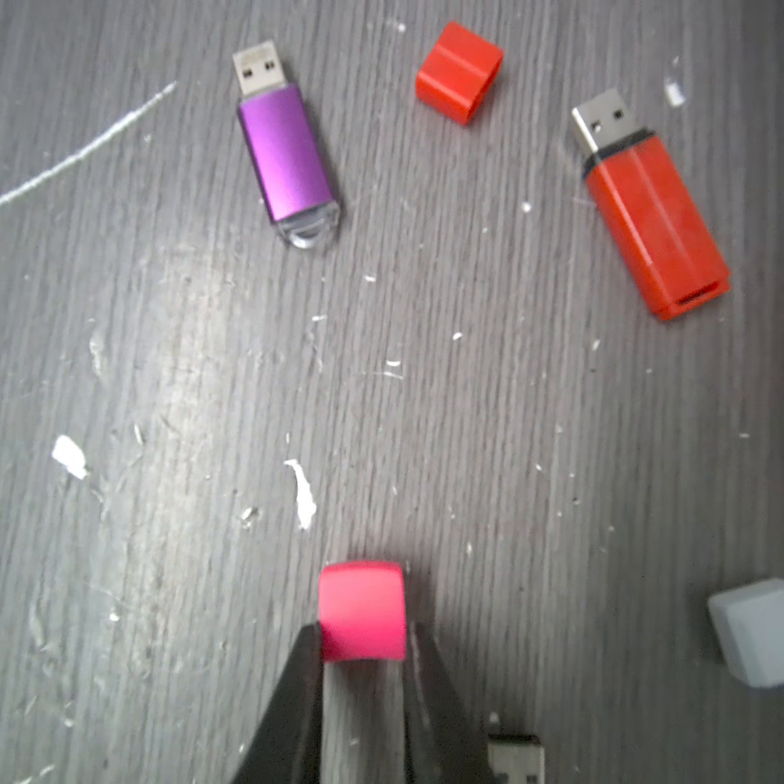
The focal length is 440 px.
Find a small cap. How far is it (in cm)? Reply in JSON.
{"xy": [463, 61], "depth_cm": 10.8}
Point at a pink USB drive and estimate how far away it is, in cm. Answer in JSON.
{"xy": [302, 205], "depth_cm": 10.7}
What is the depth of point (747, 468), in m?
0.10
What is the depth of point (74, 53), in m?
0.12
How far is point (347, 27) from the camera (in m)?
0.12
